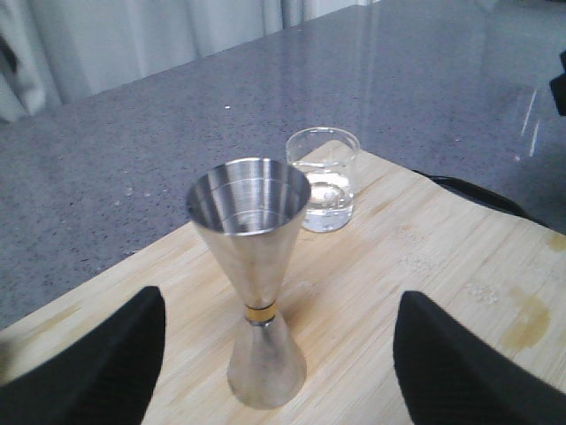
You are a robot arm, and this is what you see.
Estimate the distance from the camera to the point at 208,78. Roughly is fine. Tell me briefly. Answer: Close to 0.60 m.
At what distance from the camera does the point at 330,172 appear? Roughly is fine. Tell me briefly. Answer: Estimated at 0.29 m.
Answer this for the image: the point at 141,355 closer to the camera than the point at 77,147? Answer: Yes
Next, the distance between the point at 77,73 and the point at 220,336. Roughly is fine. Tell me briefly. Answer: Estimated: 0.47 m.
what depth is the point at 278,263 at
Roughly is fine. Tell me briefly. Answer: Estimated at 0.17 m.
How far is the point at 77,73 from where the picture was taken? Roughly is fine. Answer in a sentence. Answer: The camera is 0.58 m from the point at 77,73.
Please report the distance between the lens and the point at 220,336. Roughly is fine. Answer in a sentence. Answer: It's roughly 0.25 m from the lens.
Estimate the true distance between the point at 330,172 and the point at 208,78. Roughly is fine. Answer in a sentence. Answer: I'd say 0.37 m.
